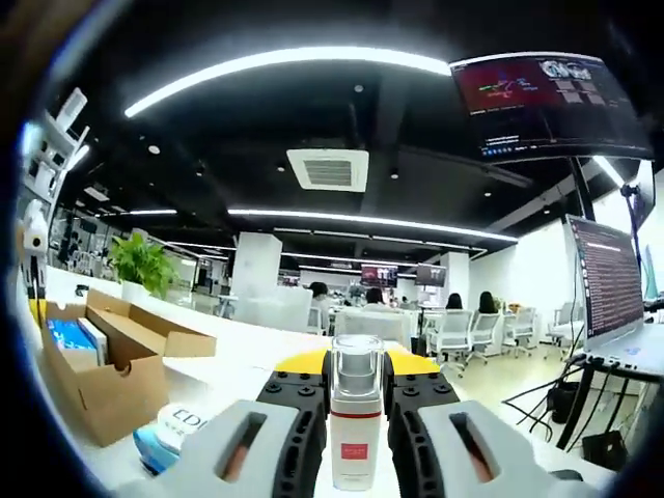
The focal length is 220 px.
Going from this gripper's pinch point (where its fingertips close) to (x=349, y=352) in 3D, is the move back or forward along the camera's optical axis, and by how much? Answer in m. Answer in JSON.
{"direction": "back", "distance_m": 0.029}

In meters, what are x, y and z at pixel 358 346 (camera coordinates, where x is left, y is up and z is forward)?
(-0.004, -0.047, 0.103)

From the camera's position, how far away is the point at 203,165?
8.588ft

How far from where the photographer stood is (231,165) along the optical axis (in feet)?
8.80

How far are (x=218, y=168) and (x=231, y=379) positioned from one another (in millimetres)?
3328

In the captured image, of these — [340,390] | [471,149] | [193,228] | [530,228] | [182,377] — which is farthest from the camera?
[193,228]

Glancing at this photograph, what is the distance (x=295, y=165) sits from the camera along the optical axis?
2534 millimetres

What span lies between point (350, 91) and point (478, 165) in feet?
6.21

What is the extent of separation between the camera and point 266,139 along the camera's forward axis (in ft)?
7.44

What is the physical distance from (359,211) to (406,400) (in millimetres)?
3906

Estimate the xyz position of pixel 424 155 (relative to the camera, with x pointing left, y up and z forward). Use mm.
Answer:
(-931, 1212, 2403)

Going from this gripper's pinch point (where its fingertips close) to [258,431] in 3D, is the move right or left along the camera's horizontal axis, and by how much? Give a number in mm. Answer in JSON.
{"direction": "left", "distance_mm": 41}

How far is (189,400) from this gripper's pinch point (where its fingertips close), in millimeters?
335

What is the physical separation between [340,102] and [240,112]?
112.1 cm

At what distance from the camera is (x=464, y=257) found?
194.60 inches

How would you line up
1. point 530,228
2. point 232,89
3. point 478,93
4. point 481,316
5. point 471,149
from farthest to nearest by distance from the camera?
1. point 530,228
2. point 481,316
3. point 471,149
4. point 232,89
5. point 478,93

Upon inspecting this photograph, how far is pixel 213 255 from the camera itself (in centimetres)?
461.9

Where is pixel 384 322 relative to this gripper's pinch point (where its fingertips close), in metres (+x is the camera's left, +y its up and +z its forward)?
(-0.183, -0.330, 1.040)

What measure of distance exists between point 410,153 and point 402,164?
23.3 centimetres

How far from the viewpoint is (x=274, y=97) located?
1691 mm

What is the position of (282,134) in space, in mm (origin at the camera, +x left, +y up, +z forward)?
(782, 1388, 2202)

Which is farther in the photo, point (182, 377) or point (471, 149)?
point (471, 149)

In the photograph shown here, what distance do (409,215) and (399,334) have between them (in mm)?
3111

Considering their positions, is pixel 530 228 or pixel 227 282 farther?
pixel 227 282

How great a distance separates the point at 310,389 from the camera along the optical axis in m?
0.07

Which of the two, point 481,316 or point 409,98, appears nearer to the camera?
point 409,98

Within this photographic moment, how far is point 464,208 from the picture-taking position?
340.5 cm
